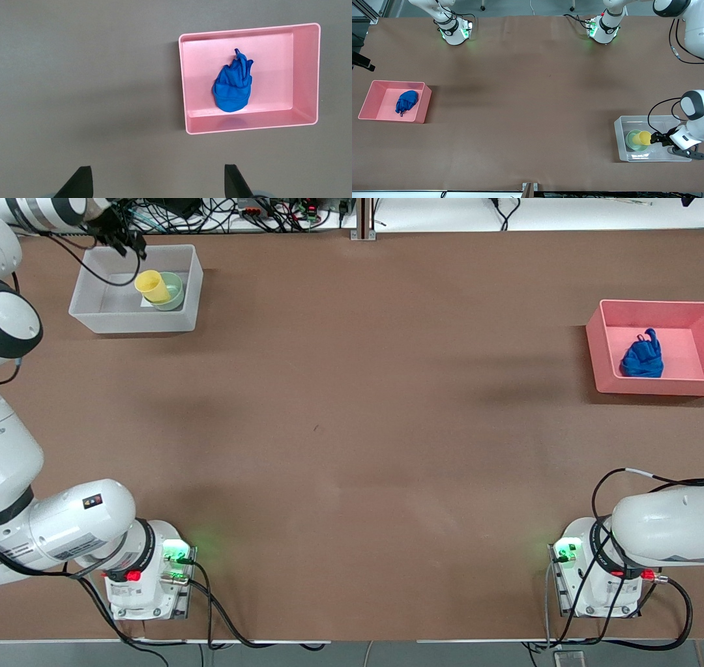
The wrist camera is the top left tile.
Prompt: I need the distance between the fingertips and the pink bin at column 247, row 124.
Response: The fingertips are 17.7 inches from the pink bin at column 247, row 124.

